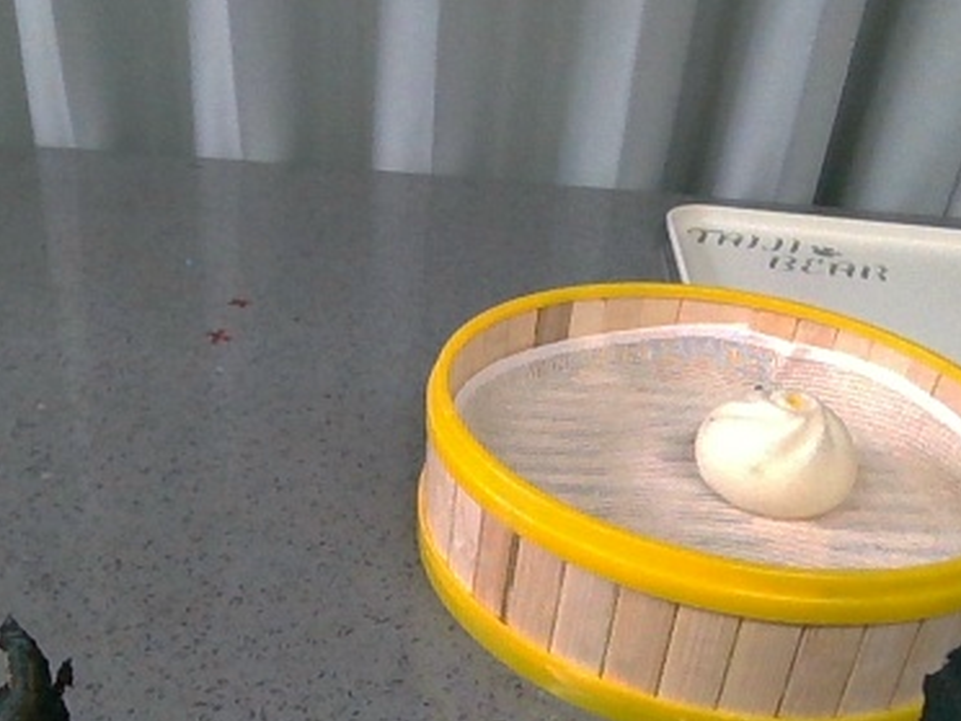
How wide does the hand have to open to take the small white pleated bun at pixel (778, 456)? Roughly is fine. Answer: 2 inches
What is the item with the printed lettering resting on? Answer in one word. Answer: Table
Please compute the straight-line distance between the small white pleated bun at pixel (778, 456) and the yellow-rimmed wooden steamer basket at pixel (729, 642). Roughly is fine. Answer: 4 inches
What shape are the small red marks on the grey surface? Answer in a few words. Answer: Small crosses
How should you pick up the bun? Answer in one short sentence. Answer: Grip it gently around its sides so you don't squash it.
